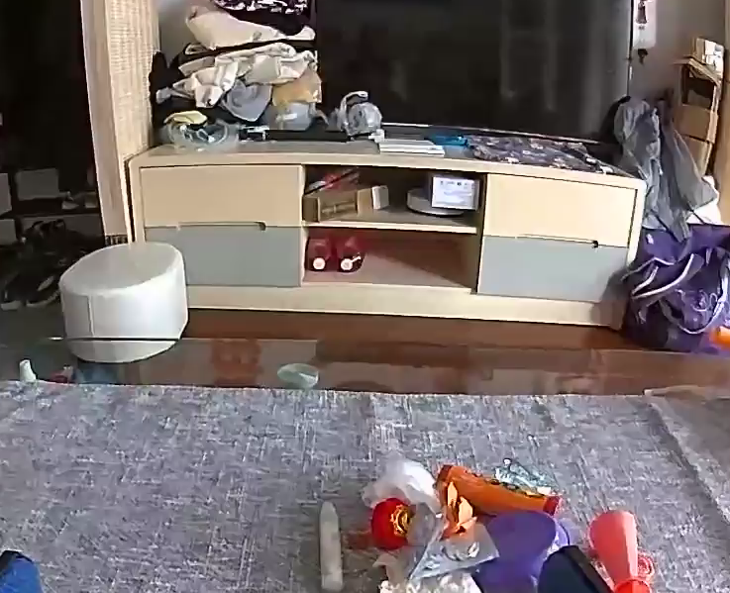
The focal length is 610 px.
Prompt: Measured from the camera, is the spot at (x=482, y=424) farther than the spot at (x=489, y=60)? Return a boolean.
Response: false

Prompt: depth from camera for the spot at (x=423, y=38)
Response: 1.88 metres

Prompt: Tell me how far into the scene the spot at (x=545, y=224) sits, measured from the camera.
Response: 1.69 metres

